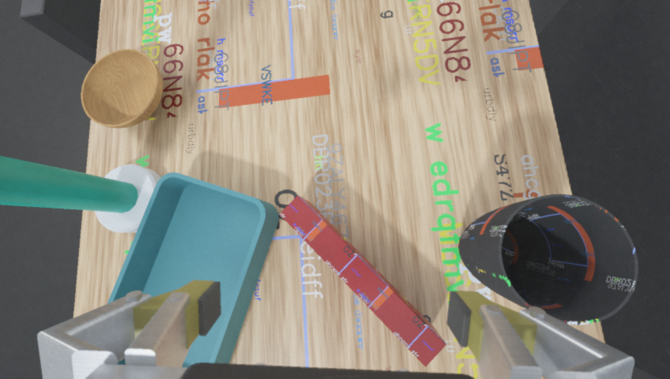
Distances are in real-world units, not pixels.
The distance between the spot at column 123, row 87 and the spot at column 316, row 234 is 369 mm.
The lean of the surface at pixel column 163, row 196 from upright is 0°.
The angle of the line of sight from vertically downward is 12°.
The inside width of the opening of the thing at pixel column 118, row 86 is 107 mm.
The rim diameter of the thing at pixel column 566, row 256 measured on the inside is 82 mm.
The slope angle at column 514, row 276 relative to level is 78°.
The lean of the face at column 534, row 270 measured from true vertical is 10°.
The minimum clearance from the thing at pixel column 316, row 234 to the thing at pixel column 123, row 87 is 236 mm.
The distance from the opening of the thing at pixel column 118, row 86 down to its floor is 27 mm.
